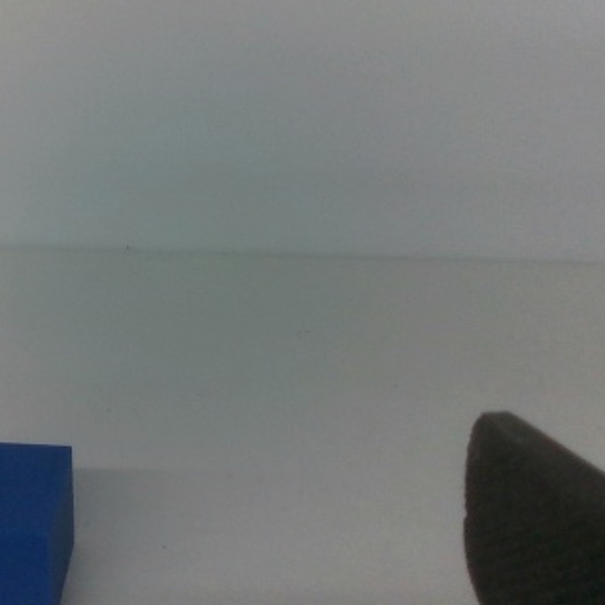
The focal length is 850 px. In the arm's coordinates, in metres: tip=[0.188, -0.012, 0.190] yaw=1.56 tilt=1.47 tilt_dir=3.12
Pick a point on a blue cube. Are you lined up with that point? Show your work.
Blue cube: pixel (10, 520)
Going straight down, the gripper lands: below the image
Offset right in the image ≈ -0.055 m
Offset up in the image ≈ 0.142 m
Image right, in the arm's axes = (cos(yaw), sin(yaw)) = (cos(1.56), sin(1.56)) = (0.011, 1.000)
Image up, in the arm's axes = (-sin(yaw), cos(yaw)) = (-1.000, 0.011)
Move = offset right · image right + offset up · image up = -0.055 · (0.011, 1.000) + 0.142 · (-1.000, 0.011) = (-0.143, -0.053) m
Target = tip + move = (0.188, -0.012) + (-0.143, -0.053) = (0.045, -0.065) m
Length of the move = √((-0.143)² + (-0.053)²) = 0.153 m
Lined up (within 0.02 m)? 0.153 ≥ 0.02, so no
